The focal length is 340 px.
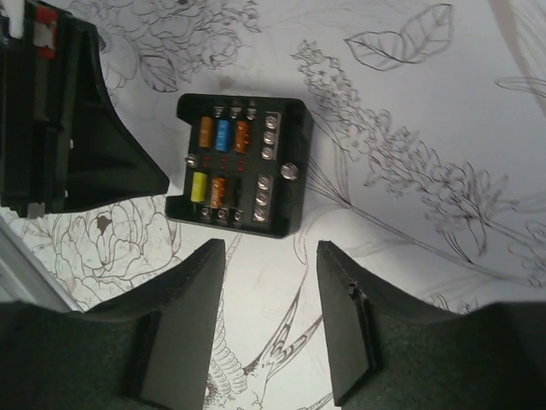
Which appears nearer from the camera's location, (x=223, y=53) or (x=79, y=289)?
(x=223, y=53)

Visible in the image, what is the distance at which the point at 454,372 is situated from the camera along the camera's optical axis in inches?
1.70

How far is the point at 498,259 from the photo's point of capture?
0.200 m

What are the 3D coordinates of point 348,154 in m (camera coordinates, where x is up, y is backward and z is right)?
(0.035, -0.224, 0.049)

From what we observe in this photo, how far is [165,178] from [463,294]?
21.0cm

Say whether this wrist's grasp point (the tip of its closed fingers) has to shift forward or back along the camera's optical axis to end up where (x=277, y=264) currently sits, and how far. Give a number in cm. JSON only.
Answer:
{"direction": "forward", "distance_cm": 8.9}

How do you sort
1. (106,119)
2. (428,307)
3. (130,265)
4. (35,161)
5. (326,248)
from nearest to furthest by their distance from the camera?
(428,307) < (326,248) < (35,161) < (106,119) < (130,265)

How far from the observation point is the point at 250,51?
24.4 centimetres

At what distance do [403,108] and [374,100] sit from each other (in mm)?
19

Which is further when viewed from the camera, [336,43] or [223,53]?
[223,53]

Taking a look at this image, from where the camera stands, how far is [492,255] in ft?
0.659

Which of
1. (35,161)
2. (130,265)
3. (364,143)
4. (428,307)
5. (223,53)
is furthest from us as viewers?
(130,265)

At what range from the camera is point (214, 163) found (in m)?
0.222

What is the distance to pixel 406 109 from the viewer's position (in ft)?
0.702

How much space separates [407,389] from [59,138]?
0.587 feet

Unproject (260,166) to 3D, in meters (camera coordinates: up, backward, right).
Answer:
(0.025, -0.212, -0.009)

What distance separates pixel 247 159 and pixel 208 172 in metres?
0.029

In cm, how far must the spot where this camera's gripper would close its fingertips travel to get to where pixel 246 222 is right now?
6.8

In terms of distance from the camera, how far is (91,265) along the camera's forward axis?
284 mm

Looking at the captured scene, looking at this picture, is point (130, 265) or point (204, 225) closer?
point (204, 225)

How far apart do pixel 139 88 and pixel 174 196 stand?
0.347 feet

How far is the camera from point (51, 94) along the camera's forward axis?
0.508 ft

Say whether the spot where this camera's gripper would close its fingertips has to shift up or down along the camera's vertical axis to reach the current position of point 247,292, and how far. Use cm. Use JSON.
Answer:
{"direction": "down", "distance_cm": 4.4}

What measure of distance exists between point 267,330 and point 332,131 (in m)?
0.147

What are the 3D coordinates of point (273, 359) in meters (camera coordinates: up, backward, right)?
(-0.109, -0.240, -0.002)

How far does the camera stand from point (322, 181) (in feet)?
0.753

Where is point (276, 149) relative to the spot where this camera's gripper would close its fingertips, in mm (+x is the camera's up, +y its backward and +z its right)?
(53, -58, 6)
